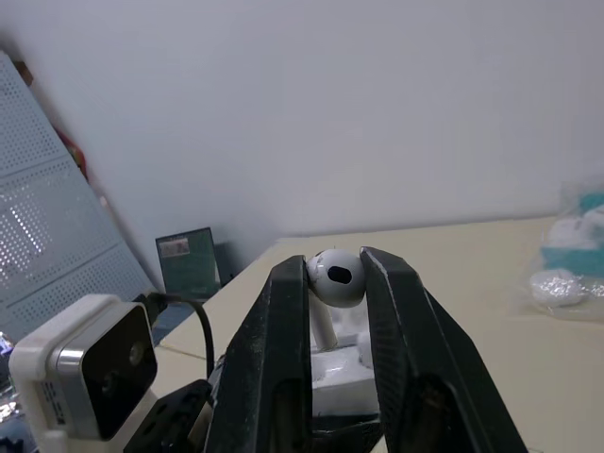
Q: Looking at this photo, is the spot at [247, 196] farther from the camera than the spot at [47, 166]? True or false?
A: false
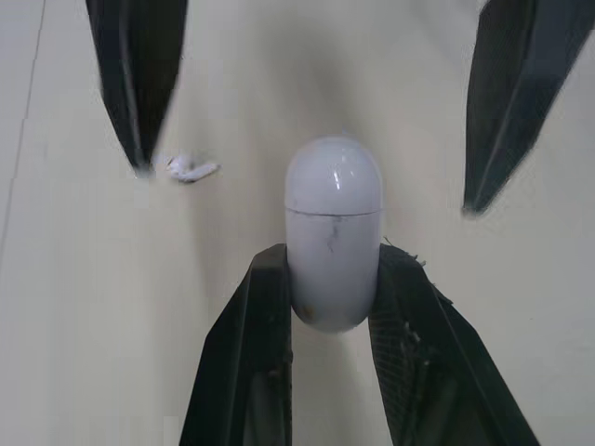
Q: Looking at this photo, is the spot at [166, 88] farther from the camera than the spot at [396, 426]? True or false?
A: true
